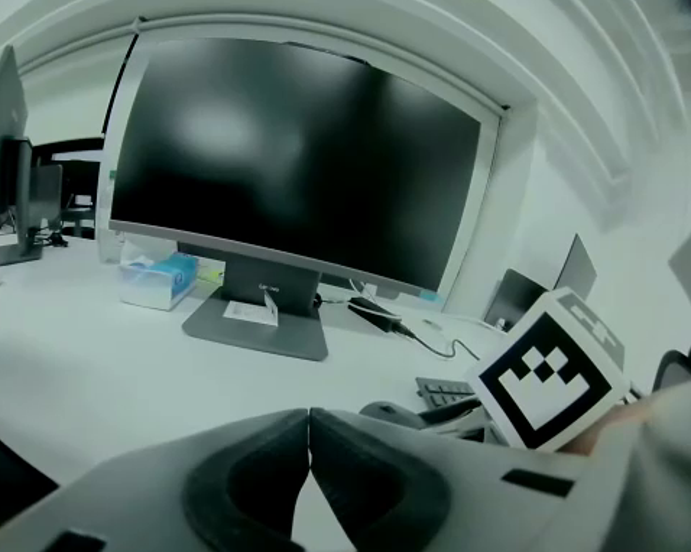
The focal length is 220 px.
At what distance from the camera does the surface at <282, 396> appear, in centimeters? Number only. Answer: 20.5
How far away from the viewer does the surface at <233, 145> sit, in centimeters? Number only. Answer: 24.8
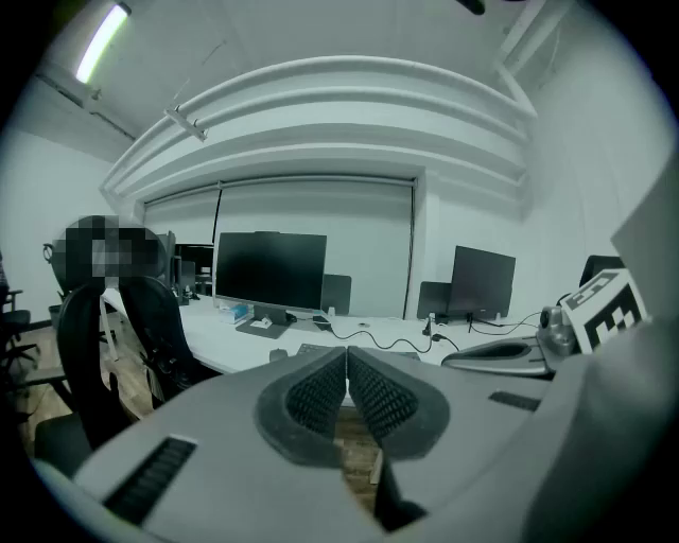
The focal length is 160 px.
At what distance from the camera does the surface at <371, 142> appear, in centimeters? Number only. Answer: 97.3
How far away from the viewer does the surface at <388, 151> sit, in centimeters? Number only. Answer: 94.5
